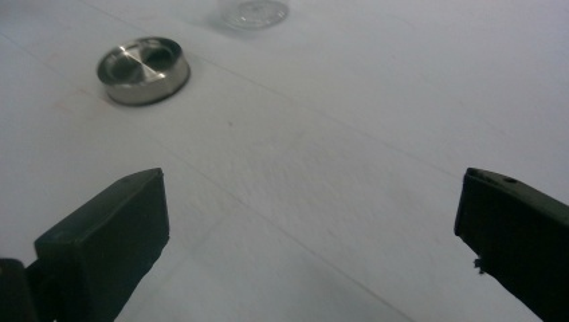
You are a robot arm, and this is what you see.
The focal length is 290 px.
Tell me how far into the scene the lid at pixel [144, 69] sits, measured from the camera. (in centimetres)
24.1cm.

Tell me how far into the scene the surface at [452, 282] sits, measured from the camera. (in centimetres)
14.7cm.

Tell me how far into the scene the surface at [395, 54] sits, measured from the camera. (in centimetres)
26.5cm.

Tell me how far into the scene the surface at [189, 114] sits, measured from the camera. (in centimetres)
23.0cm.

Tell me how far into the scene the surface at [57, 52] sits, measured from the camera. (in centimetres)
29.2cm.

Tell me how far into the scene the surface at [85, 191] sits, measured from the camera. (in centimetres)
19.2cm.

